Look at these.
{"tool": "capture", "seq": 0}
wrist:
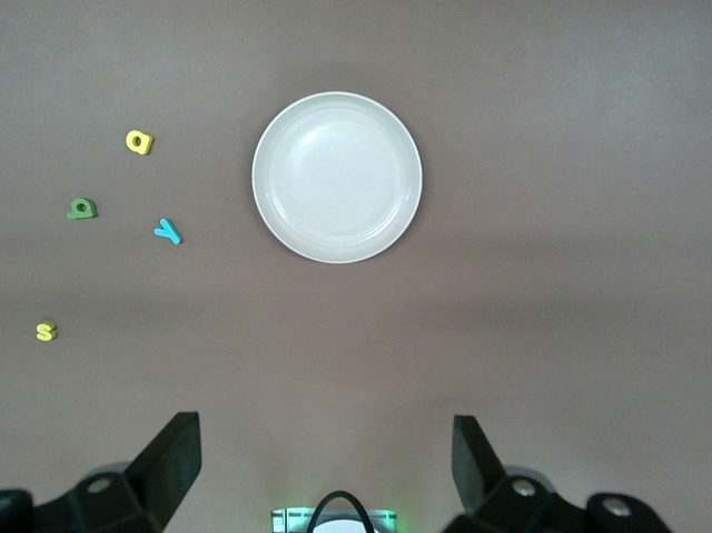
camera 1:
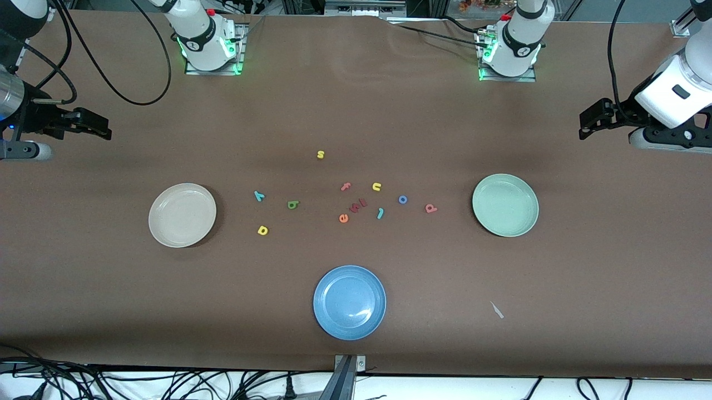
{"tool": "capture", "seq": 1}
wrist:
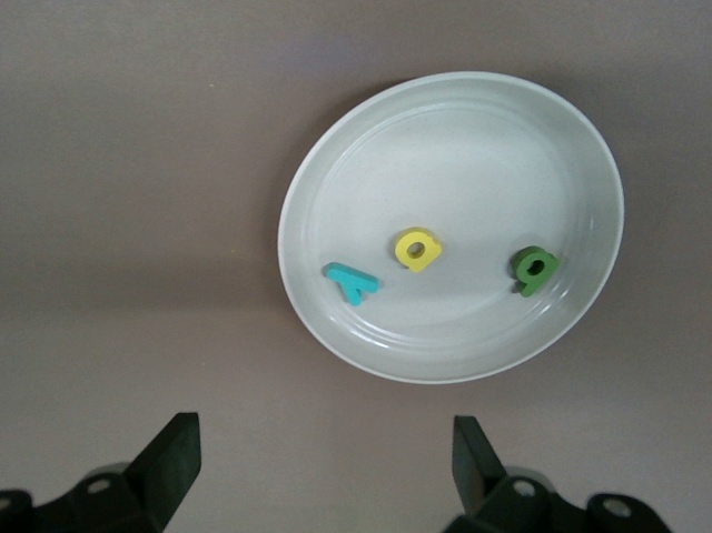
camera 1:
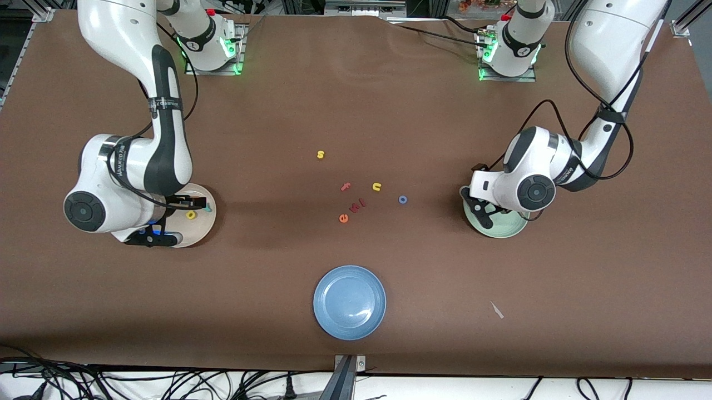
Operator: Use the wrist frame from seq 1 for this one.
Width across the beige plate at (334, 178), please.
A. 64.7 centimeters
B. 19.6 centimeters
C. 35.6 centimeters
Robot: B
